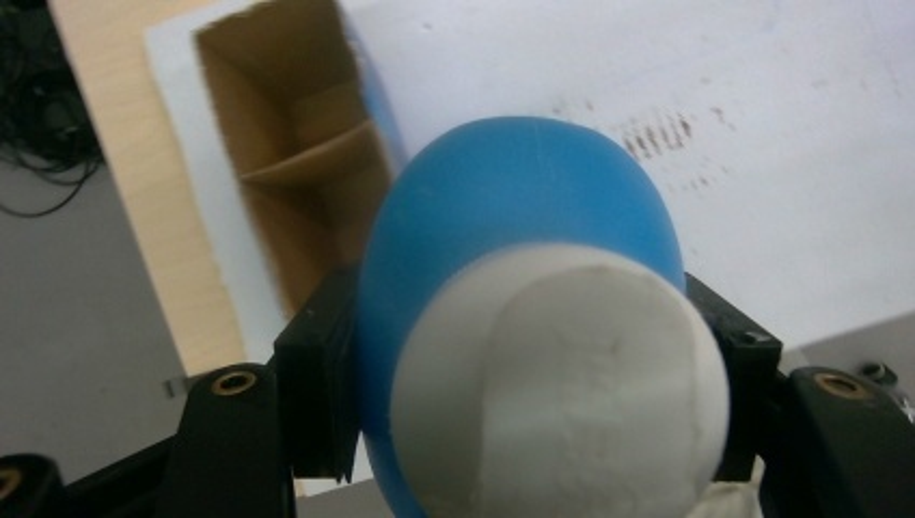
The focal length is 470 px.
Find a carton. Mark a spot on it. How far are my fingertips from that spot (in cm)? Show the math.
Where the fingertips would meet: pixel (497, 290), depth: about 11.4 cm
Carton: pixel (281, 70), depth: about 39.2 cm
Forward = object depth - fingertip depth = 39.2 - 11.4 = 27.8 cm
Right of the fingertips: about -15.8 cm
Down from the fingertips: about -16.7 cm
Straight-line distance = sqrt(forward^2 + right^2 + down^2) = sqrt(27.8^2 + (-15.8)^2 + (-16.7)^2) = 36.1 cm
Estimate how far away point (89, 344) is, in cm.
119.9
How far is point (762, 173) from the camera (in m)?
0.449
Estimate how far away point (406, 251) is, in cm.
7.9
